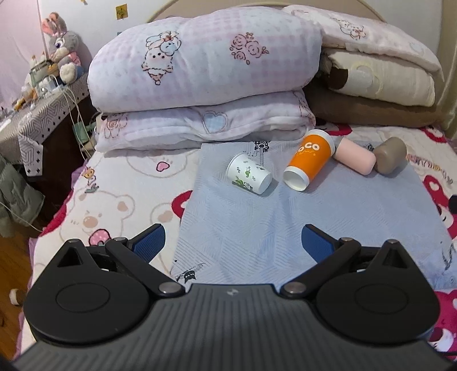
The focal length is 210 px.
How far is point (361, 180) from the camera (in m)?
0.448
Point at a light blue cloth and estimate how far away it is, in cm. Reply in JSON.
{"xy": [238, 236], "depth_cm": 38.8}
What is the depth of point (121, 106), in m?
0.488
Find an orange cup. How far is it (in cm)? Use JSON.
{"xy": [316, 148], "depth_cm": 43.6}
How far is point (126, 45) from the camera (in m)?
0.431
